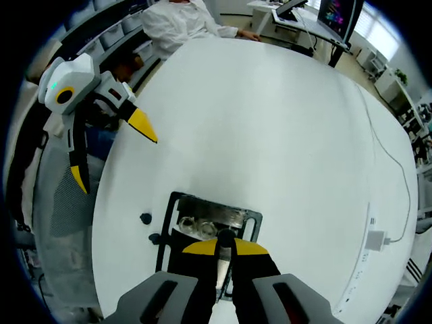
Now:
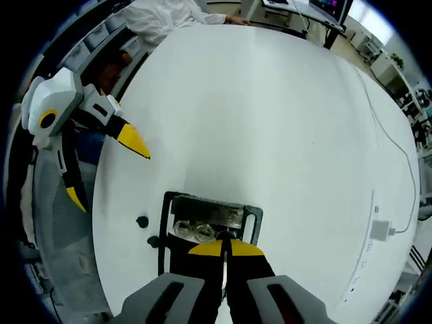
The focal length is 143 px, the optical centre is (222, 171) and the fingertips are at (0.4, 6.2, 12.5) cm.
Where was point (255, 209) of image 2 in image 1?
[255, 213]
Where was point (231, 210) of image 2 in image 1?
[234, 210]
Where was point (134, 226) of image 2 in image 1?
[137, 222]
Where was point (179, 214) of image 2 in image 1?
[184, 212]
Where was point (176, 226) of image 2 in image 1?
[181, 222]
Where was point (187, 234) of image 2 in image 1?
[191, 231]
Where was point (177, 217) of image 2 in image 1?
[181, 214]
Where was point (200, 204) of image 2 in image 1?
[204, 203]
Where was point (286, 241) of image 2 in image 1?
[283, 246]
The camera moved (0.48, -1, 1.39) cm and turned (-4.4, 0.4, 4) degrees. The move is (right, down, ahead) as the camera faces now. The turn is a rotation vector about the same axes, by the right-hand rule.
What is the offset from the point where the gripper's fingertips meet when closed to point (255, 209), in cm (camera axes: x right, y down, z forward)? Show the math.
Match in image 1: (255, 213)
Lens distortion: small
Without the rotation = (255, 213) rotated by (4.4, -0.4, -4) degrees = (256, 199)
Shift in y = 199 - 209 = -10 px
Pixels from centre = 199 - 171 = 28 px
Depth = (focal length · move down - pixels from centre · move ahead) / shift = (143 · (-1) - 28 · 1.39) / (-10) = (-143 - 38.92) / (-10) = -181.92 / (-10) = 18.2 cm
Right of the camera ≈ 4.3 cm
Down from the camera ≈ 5.1 cm
Offset = (right, down, depth) - fingertips = (4.3, 5.1, 18.2) - (0.4, 6.2, 12.5) = (3.9, -1.1, 5.7) cm
Between the fingers? no
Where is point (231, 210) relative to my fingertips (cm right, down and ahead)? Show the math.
Match in image 1: (234, 210)
Lens distortion: small
Without the rotation = (234, 210) rotated by (4.4, -0.4, -4) degrees = (235, 198)
Shift in y = 198 - 210 = -12 px
Pixels from centre = 198 - 171 = 27 px
Depth = (focal length · move down - pixels from centre · move ahead) / shift = (143 · (-1) - 27 · 1.39) / (-12) = (-143 - 37.53) / (-12) = -180.53 / (-12) = 15.0 cm
Right of the camera = (x - centre x) · depth / focal length = (231 - 222) · 15.0 / 143 = 0.9 cm
Down from the camera = (y - centre y) · depth / focal length = (210 - 171) · 15.0 / 143 = 4.1 cm
Offset = (right, down, depth) - fingertips = (0.9, 4.1, 15.0) - (0.4, 6.2, 12.5) = (0.5, -2.1, 2.5) cm
Between the fingers? no
